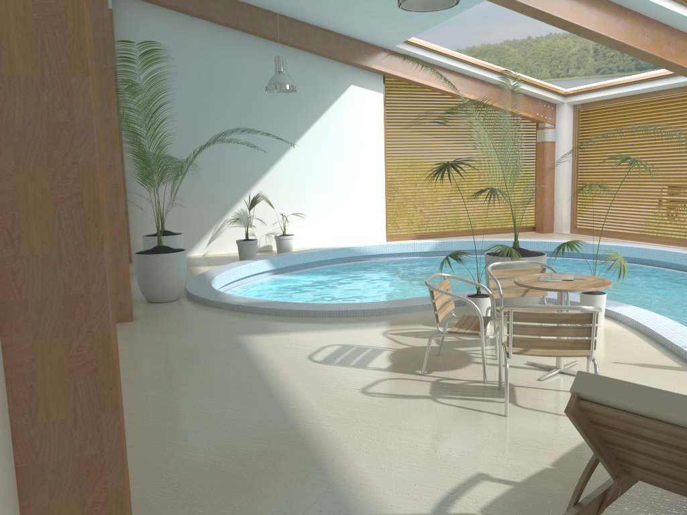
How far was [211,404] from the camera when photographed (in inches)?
164

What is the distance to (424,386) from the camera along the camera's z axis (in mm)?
4385

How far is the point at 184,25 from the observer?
11.4 meters

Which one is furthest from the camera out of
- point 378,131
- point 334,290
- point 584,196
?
point 584,196

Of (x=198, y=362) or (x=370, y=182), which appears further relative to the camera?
(x=370, y=182)

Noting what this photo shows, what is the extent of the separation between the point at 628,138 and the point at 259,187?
7.90 meters

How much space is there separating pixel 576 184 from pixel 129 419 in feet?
41.0

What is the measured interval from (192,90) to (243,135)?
1305 millimetres

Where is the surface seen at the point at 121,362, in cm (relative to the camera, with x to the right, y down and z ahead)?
(-193, 91, 517)

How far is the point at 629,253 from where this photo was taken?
1113cm

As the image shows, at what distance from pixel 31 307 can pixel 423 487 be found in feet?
6.81

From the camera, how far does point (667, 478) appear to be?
84.5 inches

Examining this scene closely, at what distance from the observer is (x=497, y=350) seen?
4939mm

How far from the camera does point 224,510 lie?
283cm

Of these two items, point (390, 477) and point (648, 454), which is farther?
point (390, 477)

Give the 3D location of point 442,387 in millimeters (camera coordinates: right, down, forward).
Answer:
(723, 953, 4346)

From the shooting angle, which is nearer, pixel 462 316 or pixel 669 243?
pixel 462 316

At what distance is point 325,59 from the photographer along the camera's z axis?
40.7 ft

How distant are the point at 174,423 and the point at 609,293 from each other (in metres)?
6.91

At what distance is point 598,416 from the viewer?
2023 millimetres

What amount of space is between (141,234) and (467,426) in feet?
30.7

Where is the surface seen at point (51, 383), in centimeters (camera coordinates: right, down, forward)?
(-87, 37, 177)

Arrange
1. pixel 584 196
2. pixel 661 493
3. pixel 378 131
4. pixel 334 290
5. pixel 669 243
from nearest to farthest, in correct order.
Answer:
1. pixel 661 493
2. pixel 334 290
3. pixel 669 243
4. pixel 378 131
5. pixel 584 196
